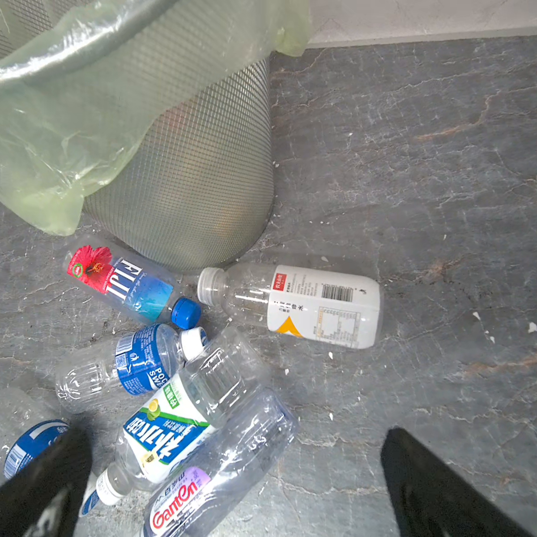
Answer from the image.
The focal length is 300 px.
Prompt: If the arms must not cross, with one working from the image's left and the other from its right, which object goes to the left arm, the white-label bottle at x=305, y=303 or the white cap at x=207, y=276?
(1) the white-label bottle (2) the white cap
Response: 2

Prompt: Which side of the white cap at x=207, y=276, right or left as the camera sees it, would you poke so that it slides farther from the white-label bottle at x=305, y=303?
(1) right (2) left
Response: 1

